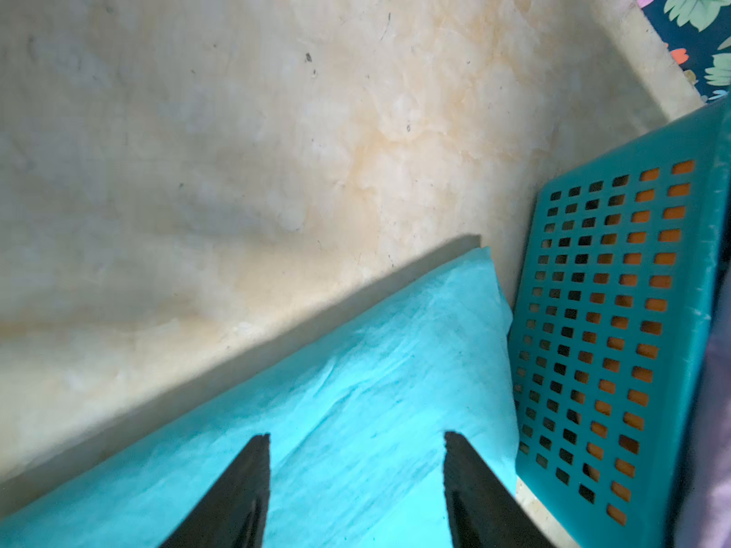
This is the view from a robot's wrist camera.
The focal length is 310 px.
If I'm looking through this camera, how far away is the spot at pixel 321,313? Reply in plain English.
15.3 cm from the camera.
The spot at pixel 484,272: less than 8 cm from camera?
No
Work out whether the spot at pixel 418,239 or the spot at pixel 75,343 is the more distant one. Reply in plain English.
Looks like the spot at pixel 418,239.
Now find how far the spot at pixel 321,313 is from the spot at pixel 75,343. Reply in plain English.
Close to 9.2 cm.
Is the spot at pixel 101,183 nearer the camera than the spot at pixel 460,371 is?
Yes
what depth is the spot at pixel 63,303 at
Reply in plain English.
Around 10.6 cm.
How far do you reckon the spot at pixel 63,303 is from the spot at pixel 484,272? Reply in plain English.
Close to 19.7 cm.
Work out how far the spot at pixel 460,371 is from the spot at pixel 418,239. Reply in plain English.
approx 7.9 cm
